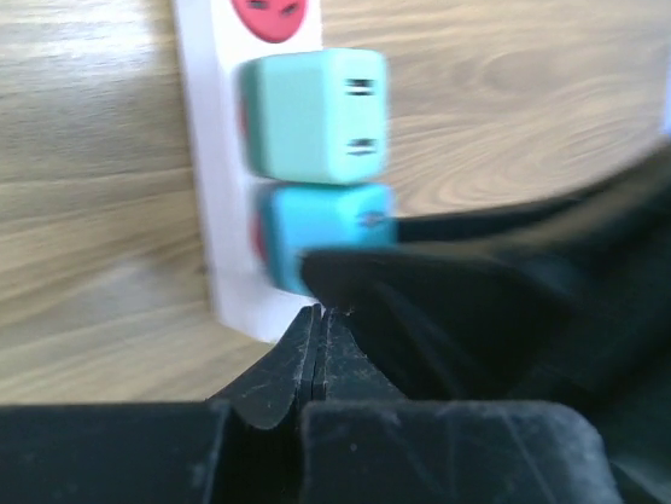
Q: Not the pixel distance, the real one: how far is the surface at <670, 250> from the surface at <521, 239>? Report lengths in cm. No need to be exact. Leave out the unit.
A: 4
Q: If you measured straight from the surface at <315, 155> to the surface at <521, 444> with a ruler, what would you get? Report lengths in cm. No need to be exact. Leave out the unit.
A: 12
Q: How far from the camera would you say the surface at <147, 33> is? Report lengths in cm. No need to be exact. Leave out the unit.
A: 18
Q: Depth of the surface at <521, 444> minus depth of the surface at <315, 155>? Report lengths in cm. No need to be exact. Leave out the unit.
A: -11
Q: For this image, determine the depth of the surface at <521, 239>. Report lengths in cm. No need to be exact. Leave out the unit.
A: 11
